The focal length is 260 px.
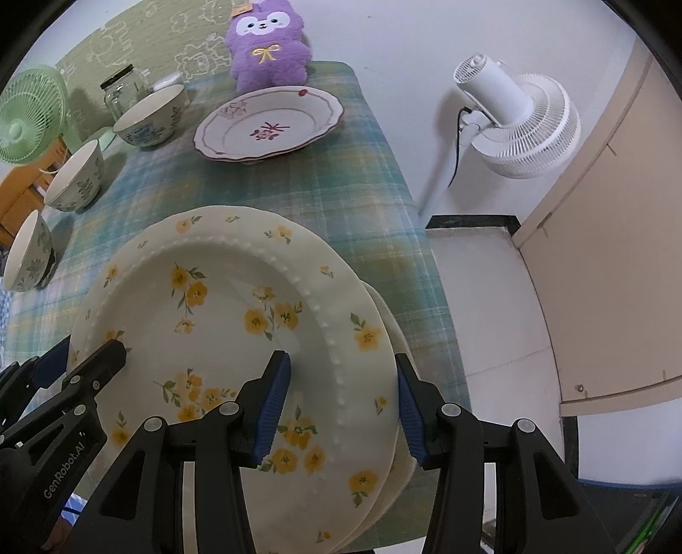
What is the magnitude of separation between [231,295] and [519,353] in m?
1.143

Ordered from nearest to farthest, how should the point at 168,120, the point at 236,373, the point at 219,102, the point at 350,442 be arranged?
1. the point at 350,442
2. the point at 236,373
3. the point at 168,120
4. the point at 219,102

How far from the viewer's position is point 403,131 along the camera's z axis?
0.613m

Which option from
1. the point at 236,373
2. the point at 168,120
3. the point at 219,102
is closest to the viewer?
the point at 236,373

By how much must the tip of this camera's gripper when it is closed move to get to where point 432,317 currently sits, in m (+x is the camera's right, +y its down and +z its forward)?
(0.069, -0.018, 0.058)

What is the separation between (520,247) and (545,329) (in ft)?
1.368

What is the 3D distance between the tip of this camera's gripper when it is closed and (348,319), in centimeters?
3.0

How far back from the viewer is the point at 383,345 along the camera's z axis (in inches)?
4.20

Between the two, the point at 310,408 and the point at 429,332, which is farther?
the point at 429,332

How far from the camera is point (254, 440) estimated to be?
0.216 feet

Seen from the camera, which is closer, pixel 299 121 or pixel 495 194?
pixel 299 121

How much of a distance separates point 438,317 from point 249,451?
0.163 metres

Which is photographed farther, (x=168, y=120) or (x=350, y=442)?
(x=168, y=120)

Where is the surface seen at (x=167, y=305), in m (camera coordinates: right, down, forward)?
(-0.106, 0.008, 0.136)

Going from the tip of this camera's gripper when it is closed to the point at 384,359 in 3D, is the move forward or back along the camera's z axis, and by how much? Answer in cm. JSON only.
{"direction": "back", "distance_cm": 2.5}

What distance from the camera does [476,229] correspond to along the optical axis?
3.647 feet

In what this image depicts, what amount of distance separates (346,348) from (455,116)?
74.2 centimetres

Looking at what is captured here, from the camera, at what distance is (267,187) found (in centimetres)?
23.6

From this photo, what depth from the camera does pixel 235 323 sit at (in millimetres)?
135

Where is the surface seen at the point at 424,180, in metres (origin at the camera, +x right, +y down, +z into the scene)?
(0.292, -0.383, 0.811)

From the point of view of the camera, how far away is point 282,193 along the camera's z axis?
0.765 feet

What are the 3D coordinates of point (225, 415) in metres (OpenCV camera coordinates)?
(-0.036, 0.039, 0.071)

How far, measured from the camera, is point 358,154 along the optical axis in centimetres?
25.7

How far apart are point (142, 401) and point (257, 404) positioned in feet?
0.339

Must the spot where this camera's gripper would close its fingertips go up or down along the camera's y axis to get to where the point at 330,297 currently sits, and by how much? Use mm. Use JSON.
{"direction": "up", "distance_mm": 34}

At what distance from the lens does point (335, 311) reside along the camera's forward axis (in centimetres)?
11.4

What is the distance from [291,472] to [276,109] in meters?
0.388
